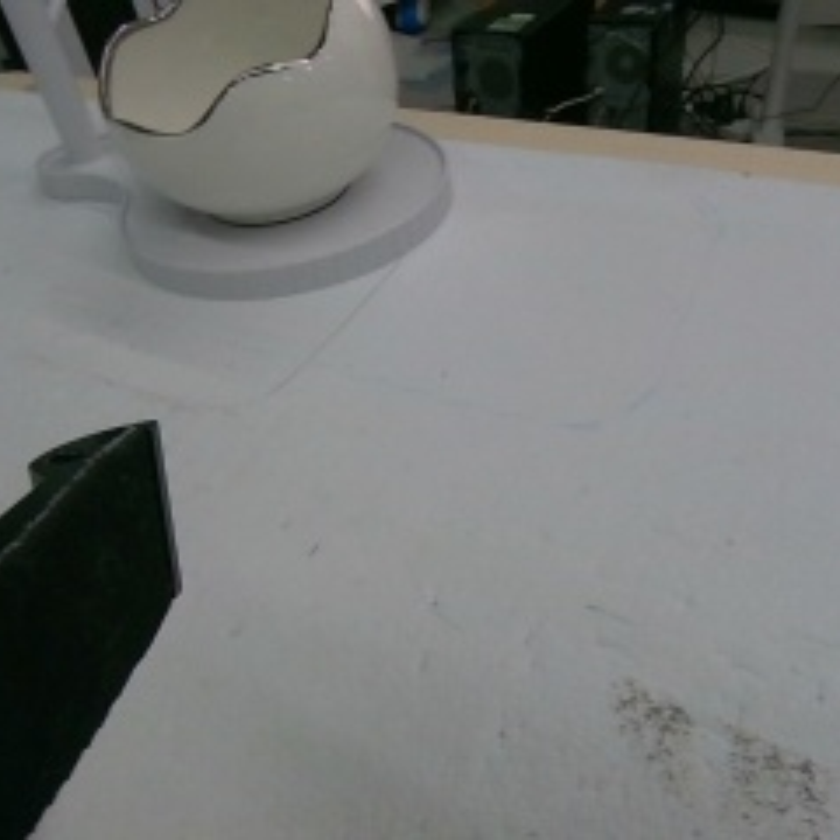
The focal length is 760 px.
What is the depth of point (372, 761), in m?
0.184
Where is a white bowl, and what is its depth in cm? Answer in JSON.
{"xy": [246, 82], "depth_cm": 29.2}
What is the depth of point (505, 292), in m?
0.324
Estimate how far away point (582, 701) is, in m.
0.190
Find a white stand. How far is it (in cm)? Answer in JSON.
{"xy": [208, 257], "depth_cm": 34.3}
